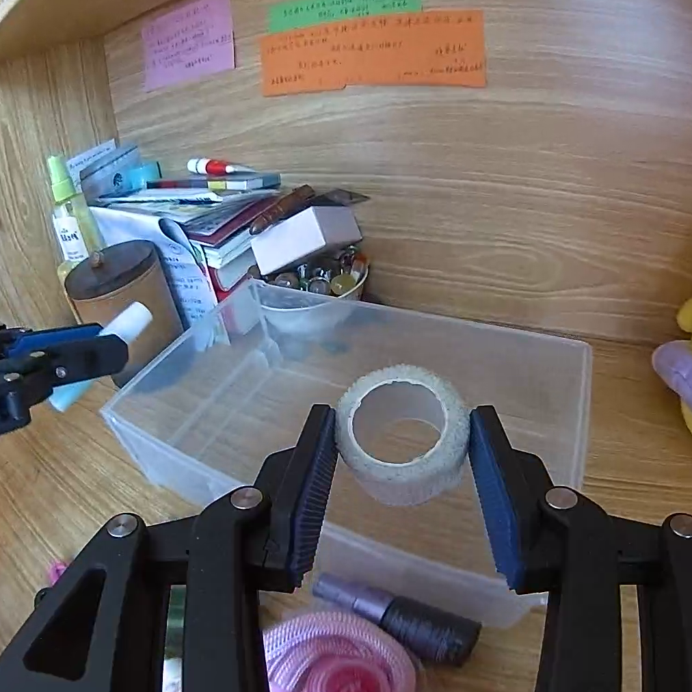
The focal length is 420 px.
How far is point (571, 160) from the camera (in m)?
0.292
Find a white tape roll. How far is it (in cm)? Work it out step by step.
Location: (405, 390)
Endpoints: (402, 364), (402, 504)
Apparent size = 504 - 364 = 140 px
Real size ≈ 4.3 cm
Distance from the camera = focal length · real size / apparent size = 420 · 4.3 / 140 = 12.9 cm
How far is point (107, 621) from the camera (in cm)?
4.0
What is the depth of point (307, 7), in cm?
28.8
